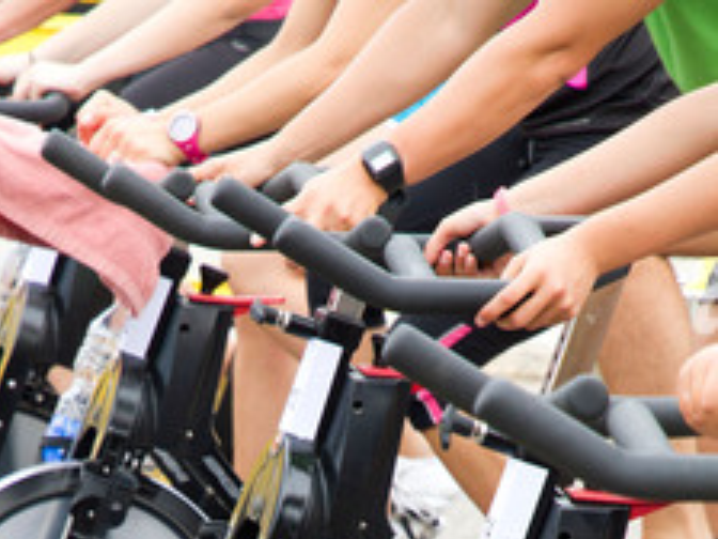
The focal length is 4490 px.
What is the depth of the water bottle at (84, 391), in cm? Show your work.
Opposite edges: (116, 305), (49, 462)
Real span ≈ 30.6 cm
Apparent span = √((116 - 49)² + (462 - 305)²) = 171 px
Distance = focal length · real span / apparent span = 4490 · 30.6 / 171 = 803.5 cm
